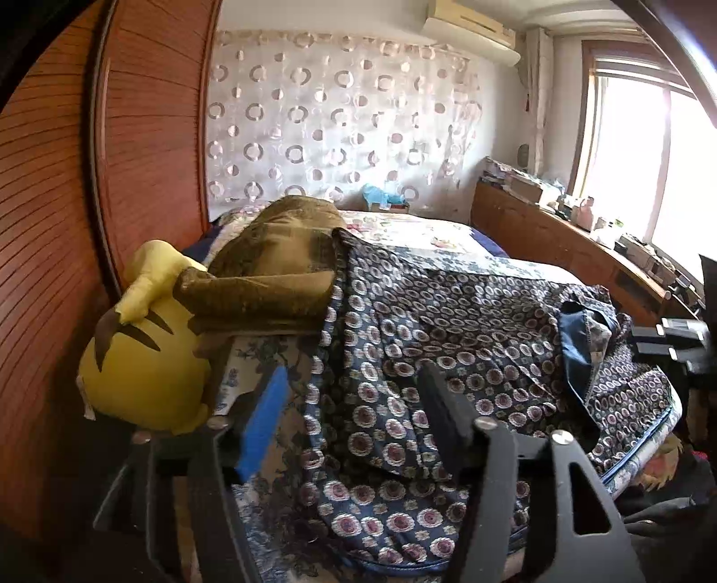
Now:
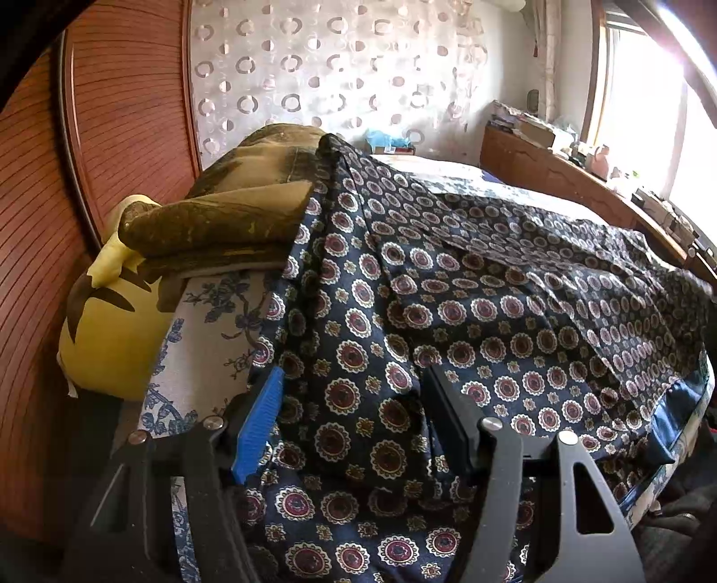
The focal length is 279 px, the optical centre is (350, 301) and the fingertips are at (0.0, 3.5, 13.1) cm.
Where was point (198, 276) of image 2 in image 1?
[242, 335]
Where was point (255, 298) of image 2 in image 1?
[292, 357]
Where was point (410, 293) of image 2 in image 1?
[397, 357]
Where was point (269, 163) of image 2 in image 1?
[298, 246]
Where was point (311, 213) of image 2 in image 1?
[336, 298]
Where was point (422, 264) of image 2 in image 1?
[405, 337]
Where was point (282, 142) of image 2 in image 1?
[303, 220]
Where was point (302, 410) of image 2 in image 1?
[336, 434]
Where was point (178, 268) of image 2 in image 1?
[227, 328]
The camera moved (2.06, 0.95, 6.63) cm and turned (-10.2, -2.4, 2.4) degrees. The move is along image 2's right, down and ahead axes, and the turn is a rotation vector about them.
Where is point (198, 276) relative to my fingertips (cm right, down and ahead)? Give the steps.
In image 1: (242, 335)
Lens distortion: too large to triangulate
Estimated depth ≈ 16.7 cm
Right of the camera ≈ -10.3 cm
Down from the camera ≈ -1.7 cm
From the fingertips = (right, down, depth) − fingertips = (-10.3, -1.7, 16.7) − (0.0, 3.5, 13.1) = (-10.3, -5.2, 3.6) cm
Would closing now pinch that exact spot? no
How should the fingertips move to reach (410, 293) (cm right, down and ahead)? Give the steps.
In image 1: (397, 357)
Lens distortion: too large to triangulate
Estimated depth ≈ 14.3 cm
Right of the camera = (x − centre x) × depth / focal length = (410 − 350) × 14.3 / 279 = 3.1 cm
Down from the camera = (y − centre y) × depth / focal length = (293 − 301) × 14.3 / 279 = -0.4 cm
From the fingertips = (right, down, depth) − fingertips = (3.1, -0.4, 14.3) − (0.0, 3.5, 13.1) = (3.1, -3.9, 1.2) cm
Would closing now pinch that exact spot? no
